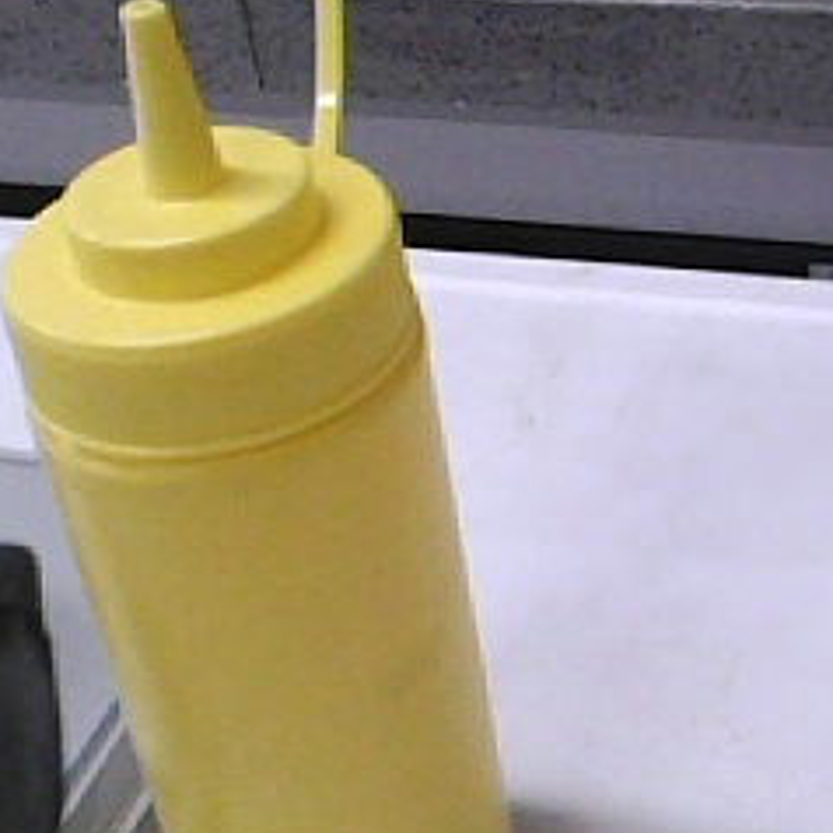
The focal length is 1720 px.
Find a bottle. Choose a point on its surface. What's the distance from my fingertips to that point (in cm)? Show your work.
Where the fingertips would meet: at (674, 670), depth: about 11.7 cm
Bottle: at (274, 593), depth: about 26.8 cm
Ahead = object depth - fingertip depth = 26.8 - 11.7 = 15.1 cm
Right of the fingertips: about -5.8 cm
Down from the fingertips: about 2.9 cm
Straight-line distance = sqrt(ahead^2 + right^2 + down^2) = sqrt(15.1^2 + (-5.8)^2 + 2.9^2) = 16.4 cm
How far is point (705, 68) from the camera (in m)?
0.507
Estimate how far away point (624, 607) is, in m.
0.423
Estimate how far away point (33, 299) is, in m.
0.253
